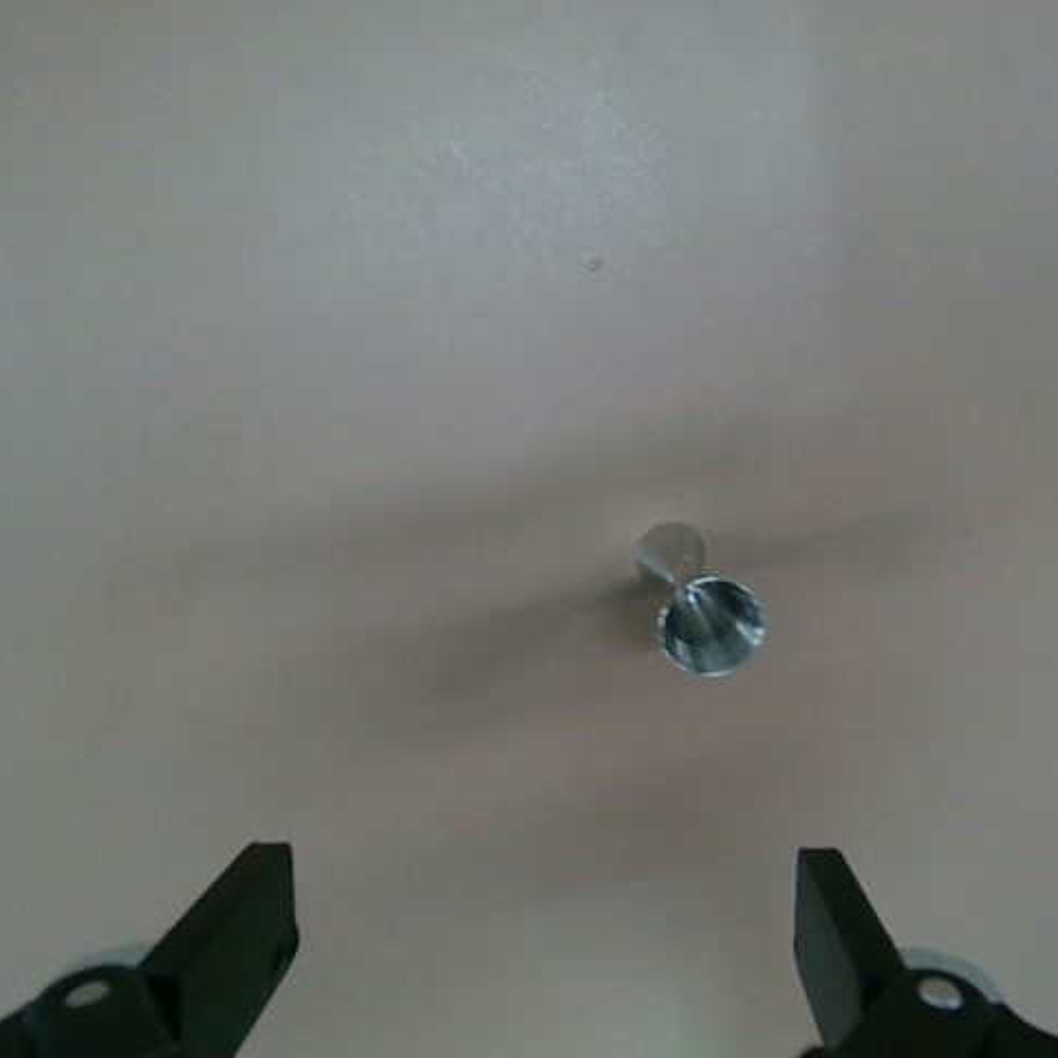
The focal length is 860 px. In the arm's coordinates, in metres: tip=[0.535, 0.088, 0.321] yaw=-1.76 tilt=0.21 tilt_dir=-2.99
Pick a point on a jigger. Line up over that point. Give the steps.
Jigger: at (710, 618)
Where the gripper would land: (540, 486)
Gap right in the picture ≈ 0.077 m
Gap up in the picture ≈ -0.043 m
Picture right, in the arm's axes = (cos(yaw), sin(yaw)) = (cos(-1.76), sin(-1.76)) = (-0.188, -0.982)
Picture up, in the arm's axes = (-sin(yaw), cos(yaw)) = (0.982, -0.188)
Move = gap right × picture right + gap up × picture up = 0.077 × (-0.188, -0.982) + (-0.043) × (0.982, -0.188) = (-0.057, -0.068) m
Goal = tip + move = (0.535, 0.088) + (-0.057, -0.068) = (0.478, 0.020) m
Length of the move = √((-0.057)² + (-0.068)²) = 0.089 m
Lined up before moving (within 0.02 m)? 0.089 ≥ 0.02, so no
